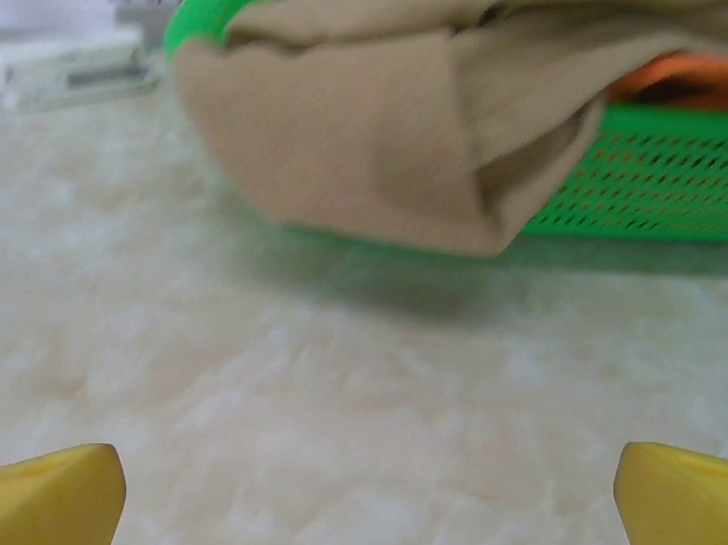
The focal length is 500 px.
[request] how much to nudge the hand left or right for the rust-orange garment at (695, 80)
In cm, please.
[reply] 13.0 cm right.
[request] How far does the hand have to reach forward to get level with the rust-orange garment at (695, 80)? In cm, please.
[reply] 14.2 cm.
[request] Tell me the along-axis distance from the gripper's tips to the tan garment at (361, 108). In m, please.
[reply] 0.114 m.
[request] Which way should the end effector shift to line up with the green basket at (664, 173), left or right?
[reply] Right.
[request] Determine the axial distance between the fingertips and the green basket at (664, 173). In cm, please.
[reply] 17.3 cm.
